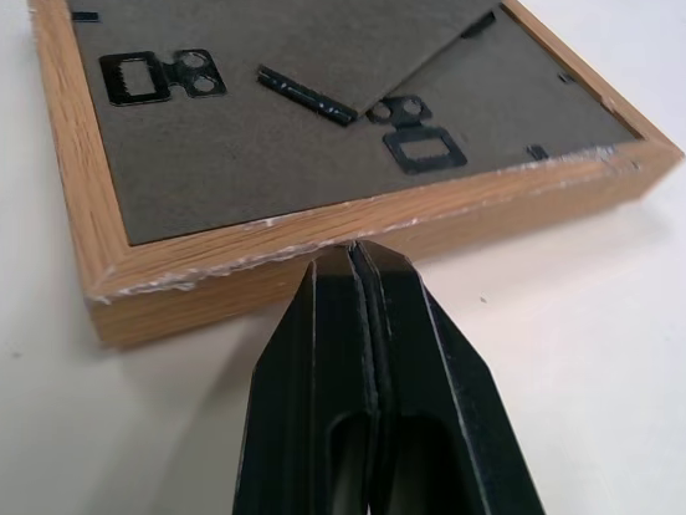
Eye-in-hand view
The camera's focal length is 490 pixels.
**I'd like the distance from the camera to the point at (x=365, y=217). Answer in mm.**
110

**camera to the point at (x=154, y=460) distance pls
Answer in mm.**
96

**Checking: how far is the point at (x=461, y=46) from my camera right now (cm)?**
16.8

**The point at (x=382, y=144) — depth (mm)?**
129

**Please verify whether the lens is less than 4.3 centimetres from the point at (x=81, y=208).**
No

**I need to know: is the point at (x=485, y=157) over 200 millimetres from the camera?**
No

